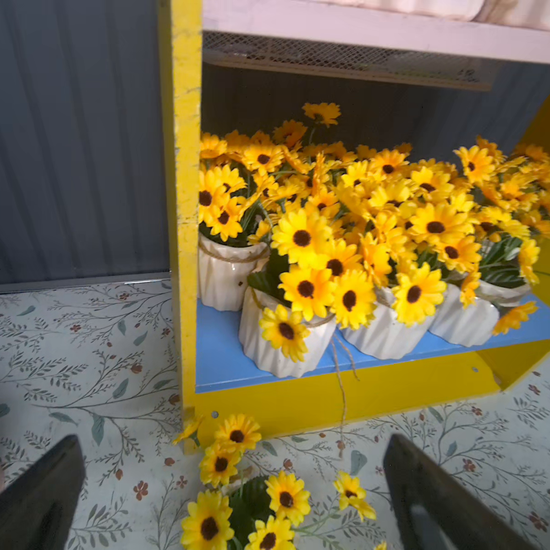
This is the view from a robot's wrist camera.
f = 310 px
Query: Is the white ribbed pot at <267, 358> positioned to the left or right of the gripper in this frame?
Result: Right.
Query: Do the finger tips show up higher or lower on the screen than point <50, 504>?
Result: Higher.
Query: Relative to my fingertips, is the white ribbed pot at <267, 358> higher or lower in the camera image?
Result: Higher.
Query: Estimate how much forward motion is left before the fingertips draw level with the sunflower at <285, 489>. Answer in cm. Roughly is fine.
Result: 9 cm.
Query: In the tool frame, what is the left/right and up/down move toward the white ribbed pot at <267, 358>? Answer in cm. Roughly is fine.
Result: 3 cm to the right, 11 cm down.
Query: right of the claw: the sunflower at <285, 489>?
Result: Yes.
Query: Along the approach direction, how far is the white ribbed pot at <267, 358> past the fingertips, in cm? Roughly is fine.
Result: 16 cm.
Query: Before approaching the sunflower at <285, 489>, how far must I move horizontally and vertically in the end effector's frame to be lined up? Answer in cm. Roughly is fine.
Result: 4 cm to the right, 17 cm down.
